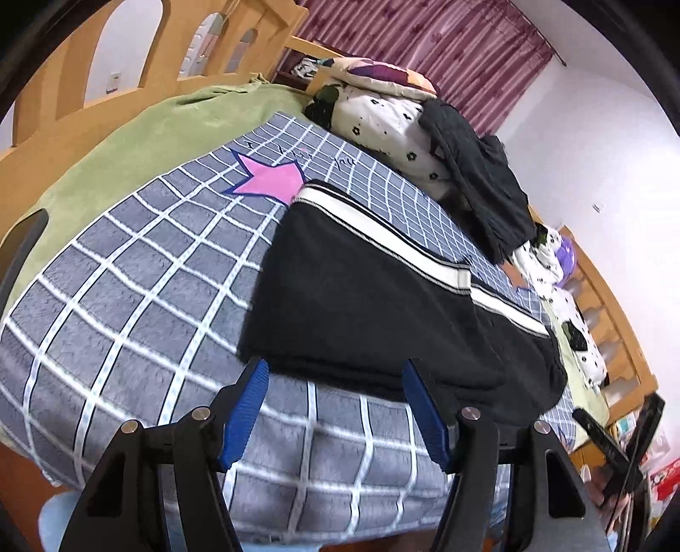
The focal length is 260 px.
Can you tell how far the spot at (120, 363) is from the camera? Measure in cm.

10.2cm.

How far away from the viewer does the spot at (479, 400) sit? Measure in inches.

8.7in.

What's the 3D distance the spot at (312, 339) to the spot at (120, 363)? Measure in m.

0.123m.

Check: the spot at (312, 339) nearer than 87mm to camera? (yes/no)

No.

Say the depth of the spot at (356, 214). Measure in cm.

30.4cm.

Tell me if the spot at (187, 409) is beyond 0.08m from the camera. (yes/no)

Yes.

